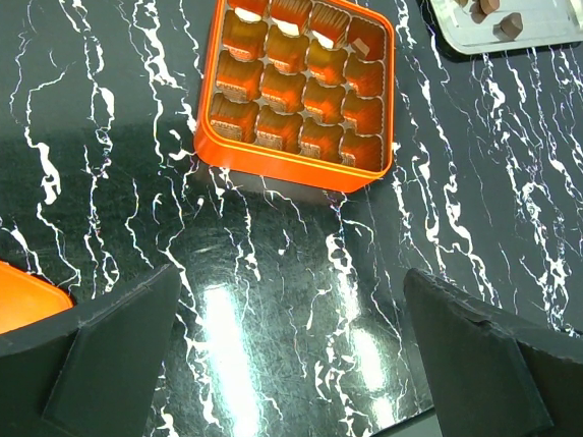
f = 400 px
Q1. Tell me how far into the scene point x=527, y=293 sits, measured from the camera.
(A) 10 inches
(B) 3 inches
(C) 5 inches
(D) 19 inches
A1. D

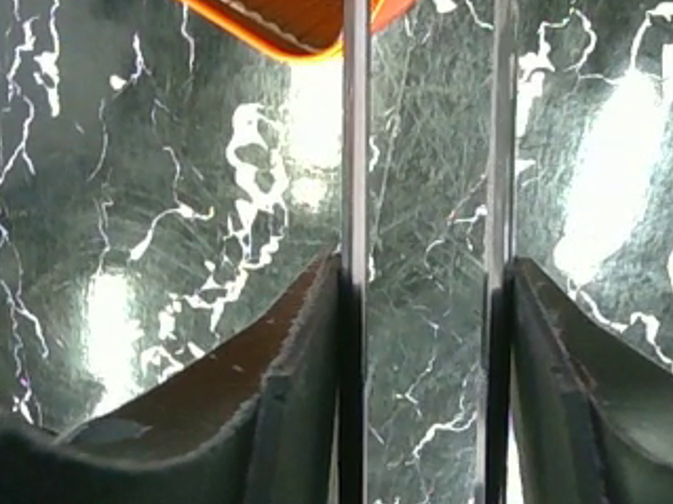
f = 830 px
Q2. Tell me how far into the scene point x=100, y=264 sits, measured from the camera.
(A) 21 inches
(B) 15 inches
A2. B

